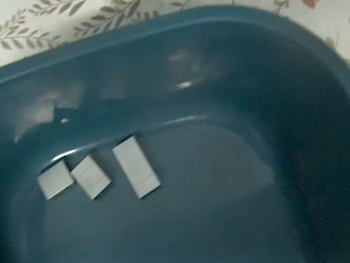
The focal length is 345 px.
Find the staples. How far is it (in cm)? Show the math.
Location: (135, 167)
Endpoints: (122, 142), (150, 192)
Span in pixels = √((150 − 122)² + (192 − 142)²) = 57 px
True span ≈ 2.7 cm
Depth = focal length × true span ÷ span in pixels = 345 × 2.7 ÷ 57 = 16.3 cm
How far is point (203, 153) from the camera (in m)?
0.172
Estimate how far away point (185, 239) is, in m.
0.168
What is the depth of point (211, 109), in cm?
17.3
